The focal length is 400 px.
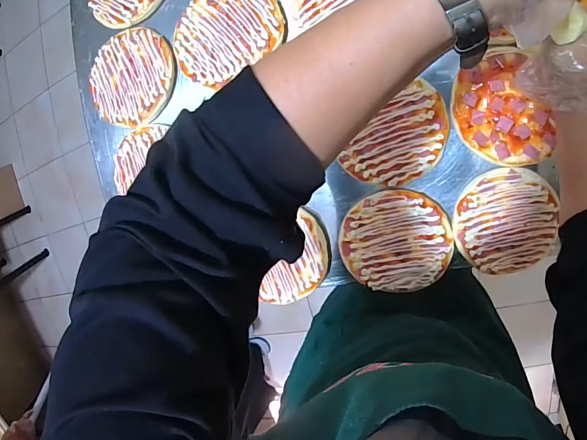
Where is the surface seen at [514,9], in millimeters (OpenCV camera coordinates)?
(102, -109, 158)

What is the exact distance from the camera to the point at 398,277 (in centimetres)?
53.1

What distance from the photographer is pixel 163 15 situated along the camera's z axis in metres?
0.52

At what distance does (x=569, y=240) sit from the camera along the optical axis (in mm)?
309

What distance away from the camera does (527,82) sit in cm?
33.9

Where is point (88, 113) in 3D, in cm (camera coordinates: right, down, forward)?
(-34.4, -18.0, 58.9)

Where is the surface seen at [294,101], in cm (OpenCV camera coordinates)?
(-0.1, -5.4, 18.0)

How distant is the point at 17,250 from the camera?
1.78 meters

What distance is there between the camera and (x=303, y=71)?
177mm

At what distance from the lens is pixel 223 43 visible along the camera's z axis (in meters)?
0.49

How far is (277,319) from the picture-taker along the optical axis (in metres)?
1.48

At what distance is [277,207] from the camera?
20.3 centimetres
